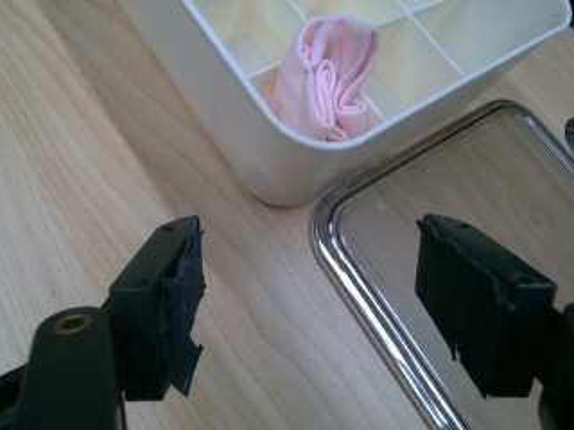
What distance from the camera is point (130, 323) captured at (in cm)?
6.6

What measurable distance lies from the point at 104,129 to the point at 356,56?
134mm

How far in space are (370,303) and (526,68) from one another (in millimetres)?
241

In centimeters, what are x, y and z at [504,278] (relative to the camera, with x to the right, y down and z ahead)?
(3.8, 1.1, 6.9)

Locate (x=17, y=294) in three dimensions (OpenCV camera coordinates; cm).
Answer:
(-11.9, 3.5, 16.8)

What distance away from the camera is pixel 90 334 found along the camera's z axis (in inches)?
2.39

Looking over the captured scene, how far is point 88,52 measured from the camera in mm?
218

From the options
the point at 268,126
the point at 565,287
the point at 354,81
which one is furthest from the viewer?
the point at 565,287

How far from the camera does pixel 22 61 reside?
207 mm

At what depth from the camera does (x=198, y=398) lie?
171mm

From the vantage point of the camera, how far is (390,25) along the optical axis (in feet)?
0.73

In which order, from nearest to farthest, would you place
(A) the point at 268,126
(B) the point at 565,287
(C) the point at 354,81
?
(A) the point at 268,126 < (C) the point at 354,81 < (B) the point at 565,287

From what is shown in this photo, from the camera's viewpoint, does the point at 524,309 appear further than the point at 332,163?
No

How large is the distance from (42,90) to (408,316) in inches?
9.01

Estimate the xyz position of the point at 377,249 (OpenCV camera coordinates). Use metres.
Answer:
(0.050, 0.019, 0.217)

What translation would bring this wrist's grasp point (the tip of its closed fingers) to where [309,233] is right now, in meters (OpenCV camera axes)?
(0.006, 0.004, 0.100)

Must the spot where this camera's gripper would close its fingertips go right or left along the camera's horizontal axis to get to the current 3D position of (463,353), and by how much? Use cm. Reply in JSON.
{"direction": "right", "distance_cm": 3.0}

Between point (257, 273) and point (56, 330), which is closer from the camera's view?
point (56, 330)

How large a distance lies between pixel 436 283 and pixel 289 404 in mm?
120

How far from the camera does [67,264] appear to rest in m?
0.18

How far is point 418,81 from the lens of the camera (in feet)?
0.79

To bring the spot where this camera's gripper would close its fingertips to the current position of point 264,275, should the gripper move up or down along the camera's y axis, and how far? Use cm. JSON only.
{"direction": "down", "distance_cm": 2.4}

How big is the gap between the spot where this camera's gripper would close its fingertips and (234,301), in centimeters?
9.1

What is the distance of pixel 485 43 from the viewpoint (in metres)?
0.26

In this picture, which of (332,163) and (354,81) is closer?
(332,163)

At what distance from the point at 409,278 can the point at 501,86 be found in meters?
0.18

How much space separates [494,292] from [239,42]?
224mm
